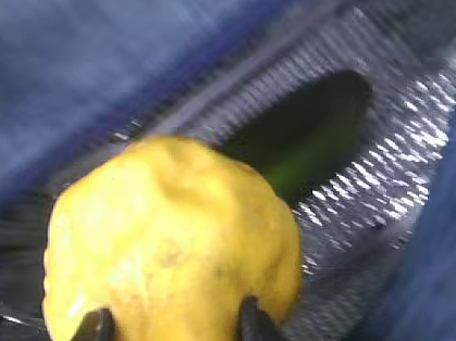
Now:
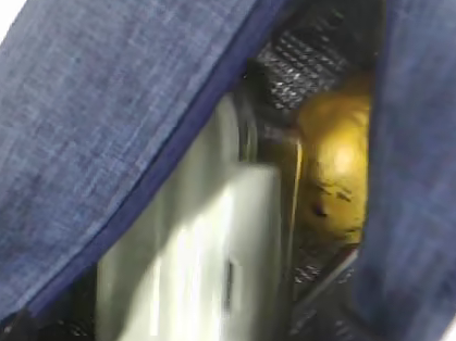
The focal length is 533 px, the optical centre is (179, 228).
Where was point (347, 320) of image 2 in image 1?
on the gripper
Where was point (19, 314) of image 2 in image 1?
on the gripper
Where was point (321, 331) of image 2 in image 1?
on the gripper
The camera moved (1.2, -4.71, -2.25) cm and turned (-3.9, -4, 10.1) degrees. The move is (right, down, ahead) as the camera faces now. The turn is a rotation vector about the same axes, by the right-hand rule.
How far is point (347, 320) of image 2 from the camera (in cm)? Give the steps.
In image 1: it moves with the camera, so can't triangulate
Depth ≈ 10.6 cm
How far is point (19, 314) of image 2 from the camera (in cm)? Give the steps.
In image 1: it moves with the camera, so can't triangulate
Depth ≈ 11.2 cm
